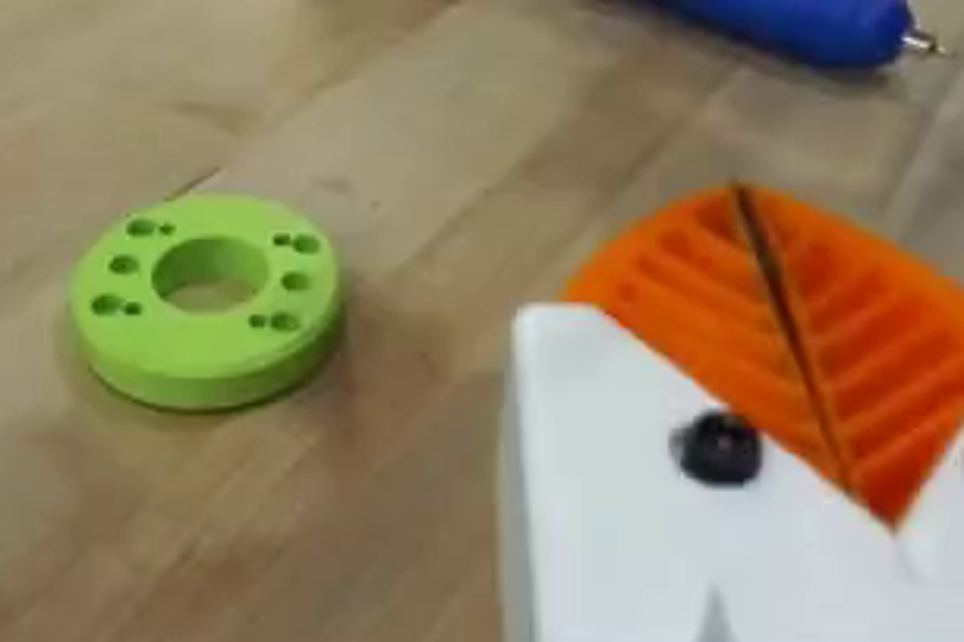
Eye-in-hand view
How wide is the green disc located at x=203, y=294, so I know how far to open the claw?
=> 8.7 cm.
